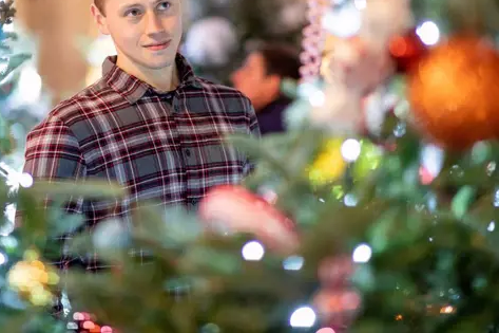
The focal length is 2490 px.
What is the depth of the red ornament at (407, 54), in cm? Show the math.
Edges: (395, 69), (427, 46)
Real size ≈ 5.9 cm
Size in the image = √((427 − 395)² + (69 − 46)²) = 39 px
Distance = focal length × real size ÷ size in the image = 2490 × 5.9 ÷ 39 = 376.7 cm
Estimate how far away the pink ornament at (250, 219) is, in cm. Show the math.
Edges: (199, 203), (299, 243)
Real size ≈ 15.8 cm
Size in the image = √((299 − 199)² + (243 − 203)²) = 108 px
Distance = focal length × real size ÷ size in the image = 2490 × 15.8 ÷ 108 = 364.3 cm
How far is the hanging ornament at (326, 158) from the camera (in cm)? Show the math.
Edges: (342, 139), (315, 185)
Real size ≈ 8.3 cm
Size in the image = √((342 − 315)² + (185 − 139)²) = 53 px
Distance = focal length × real size ÷ size in the image = 2490 × 8.3 ÷ 53 = 389.9 cm
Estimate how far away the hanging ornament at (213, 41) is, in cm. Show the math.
Edges: (184, 41), (237, 41)
Real size ≈ 17.4 cm
Size in the image = 237 − 184 = 53 px
Distance = focal length × real size ÷ size in the image = 2490 × 17.4 ÷ 53 = 817.5 cm
